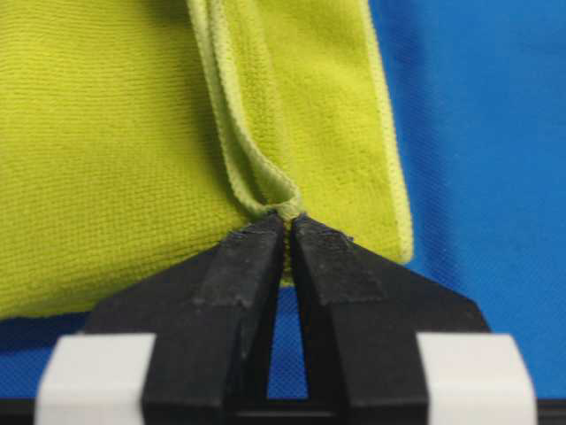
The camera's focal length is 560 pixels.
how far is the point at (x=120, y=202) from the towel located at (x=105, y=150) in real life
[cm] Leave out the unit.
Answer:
1.9
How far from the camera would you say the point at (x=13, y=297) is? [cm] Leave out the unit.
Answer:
17.2
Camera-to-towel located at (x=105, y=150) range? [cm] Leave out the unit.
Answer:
18.1
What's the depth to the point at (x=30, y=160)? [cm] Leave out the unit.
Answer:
18.0
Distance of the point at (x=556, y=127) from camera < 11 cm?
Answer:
No.
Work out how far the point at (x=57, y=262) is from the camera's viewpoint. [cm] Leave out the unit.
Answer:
17.1
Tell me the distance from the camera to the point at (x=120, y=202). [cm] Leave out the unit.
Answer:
17.5
